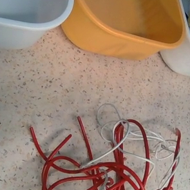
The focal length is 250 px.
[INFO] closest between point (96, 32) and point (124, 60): point (96, 32)
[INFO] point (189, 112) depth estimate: 0.38 meters
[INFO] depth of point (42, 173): 0.23 meters
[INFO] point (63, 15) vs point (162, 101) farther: point (162, 101)
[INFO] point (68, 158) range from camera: 0.25 meters
